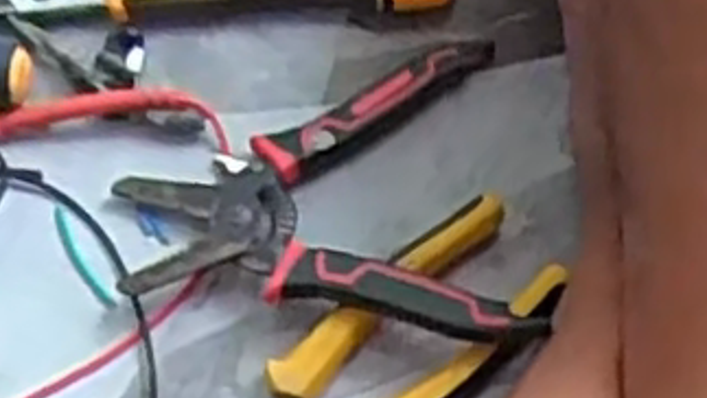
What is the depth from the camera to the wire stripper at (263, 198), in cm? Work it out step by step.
Edges: (114, 185), (547, 331)
Physical size across the line of sight ≈ 17.4 cm
Size in the image = √((547 − 114)² + (331 − 185)²) = 457 px
Focal length ≈ 1410 px
Distance = focal length × physical size ÷ size in the image = 1410 × 17.4 ÷ 457 = 53.7 cm
